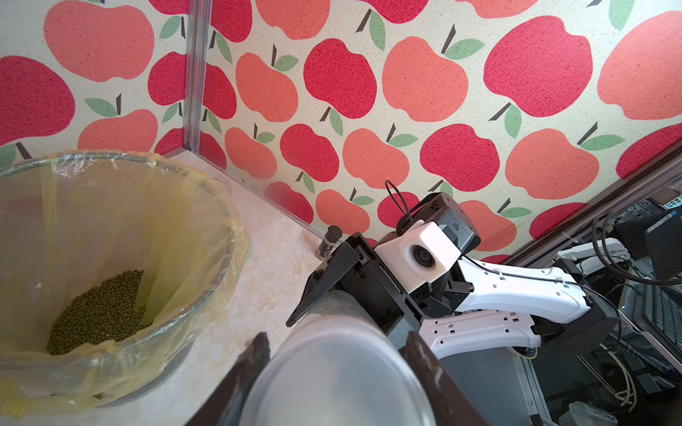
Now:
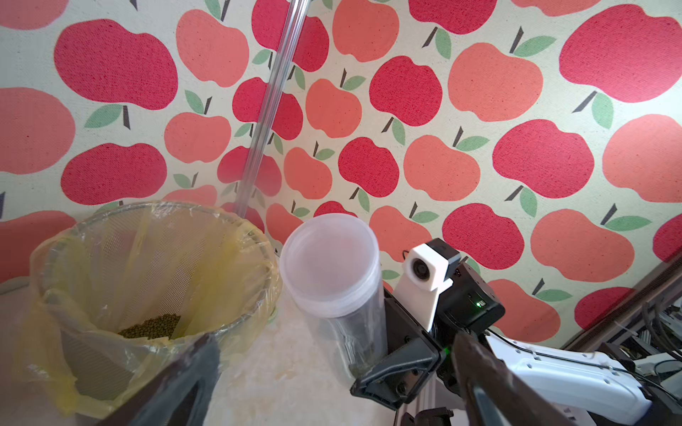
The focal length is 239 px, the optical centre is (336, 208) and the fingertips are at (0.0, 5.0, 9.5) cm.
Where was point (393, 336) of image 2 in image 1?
[373, 310]
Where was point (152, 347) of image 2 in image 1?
[93, 359]
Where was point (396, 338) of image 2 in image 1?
[376, 313]
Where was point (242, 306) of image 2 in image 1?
[204, 276]
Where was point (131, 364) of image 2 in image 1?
[68, 386]
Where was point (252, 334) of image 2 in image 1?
[221, 302]
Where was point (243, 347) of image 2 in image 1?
[214, 315]
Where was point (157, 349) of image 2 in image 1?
[100, 360]
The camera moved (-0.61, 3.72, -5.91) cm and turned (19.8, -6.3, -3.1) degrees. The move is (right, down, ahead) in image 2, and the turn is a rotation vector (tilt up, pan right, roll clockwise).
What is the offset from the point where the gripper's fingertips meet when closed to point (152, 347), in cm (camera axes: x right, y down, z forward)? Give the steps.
In image 1: (93, 359)
Lens distortion: small
With the camera's turn undone = (93, 359) rotated by (-19.8, 6.3, 3.1) degrees = (65, 463)
Shift in y = 463 - 347 = 116 px
Pixels from centre = 463 - 208 = 255 px
Depth = (focal length × move down - pixels from centre × move ahead) / shift = (239 × 3.72 - 255 × (-5.91)) / 116 = (889.08 - (-1507.05)) / 116 = 2396.13 / 116 = 20.7 cm
Right of the camera ≈ -16.0 cm
Down from the camera ≈ 11.3 cm
From the fingertips = (right, down, depth) - fingertips = (-16.0, 11.3, 20.7) - (0.0, 5.0, 9.5) = (-16.0, 6.3, 11.2) cm
Between the fingers? no
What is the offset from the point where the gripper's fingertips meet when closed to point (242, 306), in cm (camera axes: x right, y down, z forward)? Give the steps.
In image 1: (204, 276)
Lens distortion: small
With the camera's turn undone = (204, 276) rotated by (-19.8, 6.3, 3.1) degrees = (212, 364)
Shift in y = 364 - 306 = 58 px
Pixels from centre = 364 - 208 = 156 px
Depth = (focal length × move down - pixels from centre × move ahead) / shift = (239 × 3.72 - 156 × (-5.91)) / 58 = (889.08 - (-921.96)) / 58 = 1811.04 / 58 = 31.2 cm
Right of the camera ≈ -12.4 cm
Down from the camera ≈ 12.0 cm
From the fingertips = (right, down, depth) - fingertips = (-12.4, 12.0, 31.2) - (0.0, 5.0, 9.5) = (-12.4, 7.0, 21.7) cm
Between the fingers? no
